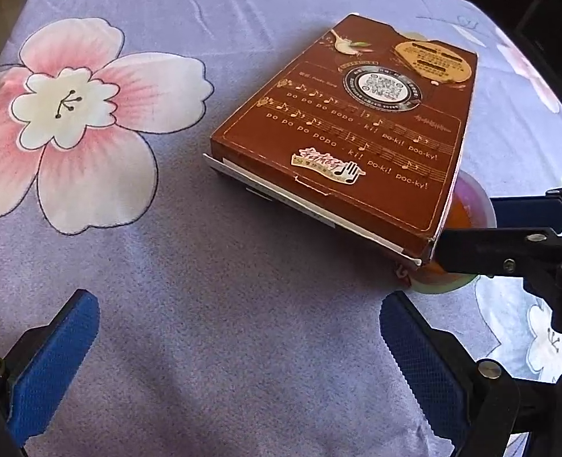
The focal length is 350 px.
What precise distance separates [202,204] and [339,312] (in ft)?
0.26

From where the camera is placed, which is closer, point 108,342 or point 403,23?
point 108,342

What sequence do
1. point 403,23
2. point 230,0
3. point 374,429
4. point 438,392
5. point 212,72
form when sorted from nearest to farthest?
point 438,392, point 374,429, point 212,72, point 230,0, point 403,23

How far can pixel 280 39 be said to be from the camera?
22.0cm

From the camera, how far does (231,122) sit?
0.494 feet

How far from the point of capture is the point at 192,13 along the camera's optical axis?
21.3 cm

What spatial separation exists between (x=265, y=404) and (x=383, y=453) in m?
0.06

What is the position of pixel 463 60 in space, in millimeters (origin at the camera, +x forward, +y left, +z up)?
(190, -125, 106)

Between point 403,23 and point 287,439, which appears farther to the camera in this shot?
point 403,23

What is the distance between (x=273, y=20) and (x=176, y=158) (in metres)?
0.15

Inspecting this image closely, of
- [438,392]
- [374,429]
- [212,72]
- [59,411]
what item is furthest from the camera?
[212,72]

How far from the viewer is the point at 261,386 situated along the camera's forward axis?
129 mm

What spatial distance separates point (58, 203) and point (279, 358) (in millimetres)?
119

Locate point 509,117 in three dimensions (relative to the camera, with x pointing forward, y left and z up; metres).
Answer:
(0.265, -0.217, 0.095)

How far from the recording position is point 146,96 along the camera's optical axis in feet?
0.56

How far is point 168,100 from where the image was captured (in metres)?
0.17

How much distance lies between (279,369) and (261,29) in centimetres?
21.5

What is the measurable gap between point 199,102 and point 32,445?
0.19m

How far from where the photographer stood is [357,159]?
140 millimetres

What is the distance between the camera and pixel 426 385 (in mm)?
83

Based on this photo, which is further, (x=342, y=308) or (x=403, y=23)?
(x=403, y=23)

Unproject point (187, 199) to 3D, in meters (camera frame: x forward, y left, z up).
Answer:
(0.153, 0.042, 0.013)

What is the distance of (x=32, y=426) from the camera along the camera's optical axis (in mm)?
58
